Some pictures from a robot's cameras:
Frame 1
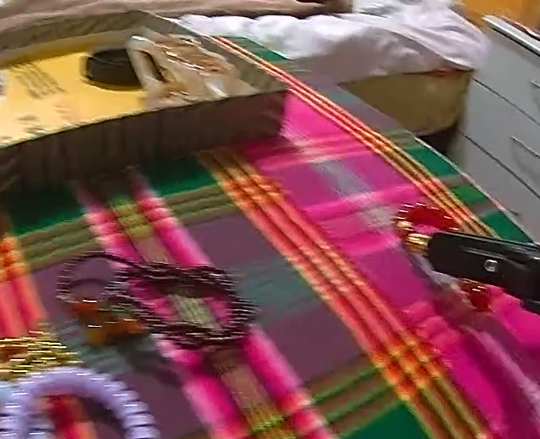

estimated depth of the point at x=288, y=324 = 19.1 centimetres
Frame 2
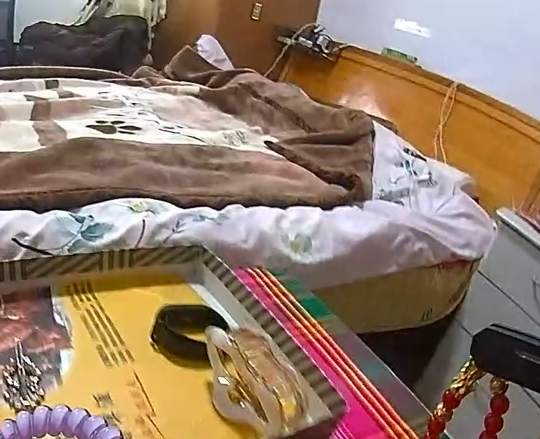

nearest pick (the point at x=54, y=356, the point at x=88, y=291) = the point at x=54, y=356
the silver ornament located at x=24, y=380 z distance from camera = 27.5 centimetres
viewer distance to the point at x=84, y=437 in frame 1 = 13.2 centimetres
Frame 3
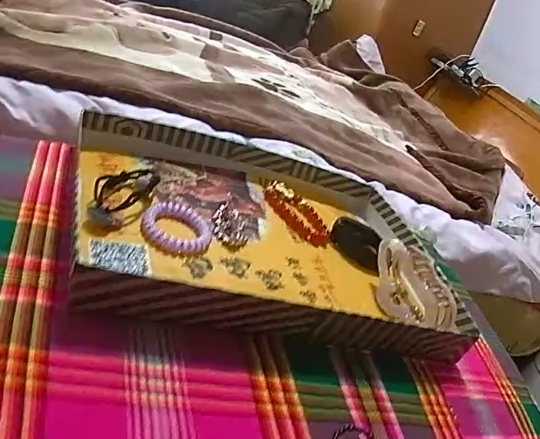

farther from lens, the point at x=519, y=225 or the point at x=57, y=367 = the point at x=519, y=225
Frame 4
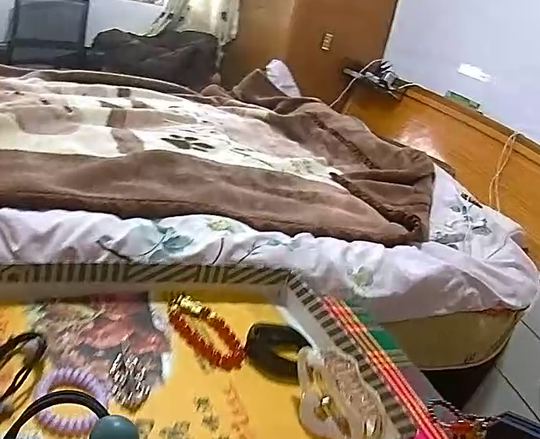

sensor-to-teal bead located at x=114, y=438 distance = 10.7 centimetres
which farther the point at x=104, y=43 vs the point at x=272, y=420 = the point at x=104, y=43
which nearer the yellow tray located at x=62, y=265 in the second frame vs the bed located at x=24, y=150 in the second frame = the yellow tray
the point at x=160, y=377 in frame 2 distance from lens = 32.4 centimetres
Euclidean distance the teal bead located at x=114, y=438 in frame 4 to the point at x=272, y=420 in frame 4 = 24.9 centimetres
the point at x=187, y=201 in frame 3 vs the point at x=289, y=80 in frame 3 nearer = the point at x=187, y=201 in frame 3
